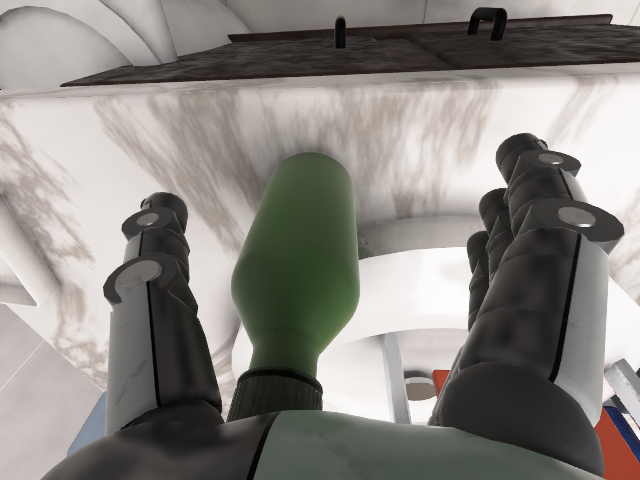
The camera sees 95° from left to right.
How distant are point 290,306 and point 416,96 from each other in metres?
0.159

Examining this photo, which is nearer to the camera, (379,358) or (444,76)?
(444,76)

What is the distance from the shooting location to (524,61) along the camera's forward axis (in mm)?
338

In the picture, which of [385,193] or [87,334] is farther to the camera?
[87,334]

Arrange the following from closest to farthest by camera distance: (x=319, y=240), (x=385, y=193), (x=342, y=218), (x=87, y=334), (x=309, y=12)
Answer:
1. (x=319, y=240)
2. (x=342, y=218)
3. (x=385, y=193)
4. (x=87, y=334)
5. (x=309, y=12)

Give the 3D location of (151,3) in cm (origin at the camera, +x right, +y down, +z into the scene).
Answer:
(-24.6, -34.5, 43.1)

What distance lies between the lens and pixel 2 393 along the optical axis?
2.205ft

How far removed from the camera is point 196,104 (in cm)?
20.4

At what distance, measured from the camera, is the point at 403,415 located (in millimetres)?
238

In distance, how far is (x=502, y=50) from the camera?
40.9cm

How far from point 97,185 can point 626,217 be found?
1.437 ft

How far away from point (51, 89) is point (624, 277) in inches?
20.64

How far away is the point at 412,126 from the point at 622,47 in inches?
16.06

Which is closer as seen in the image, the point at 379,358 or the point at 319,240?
the point at 319,240

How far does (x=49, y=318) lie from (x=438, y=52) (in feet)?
2.145

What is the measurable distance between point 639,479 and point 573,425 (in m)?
0.291

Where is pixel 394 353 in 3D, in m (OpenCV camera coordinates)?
(0.071, 0.108, 0.280)

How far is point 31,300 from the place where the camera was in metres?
0.318

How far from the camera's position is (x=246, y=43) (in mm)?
670

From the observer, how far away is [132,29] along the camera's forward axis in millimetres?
438

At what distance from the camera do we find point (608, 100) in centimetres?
18.8

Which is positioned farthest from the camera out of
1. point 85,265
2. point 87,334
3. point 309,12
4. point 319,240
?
point 309,12

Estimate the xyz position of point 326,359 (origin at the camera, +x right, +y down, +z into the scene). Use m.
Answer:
(0.008, 0.138, 0.341)
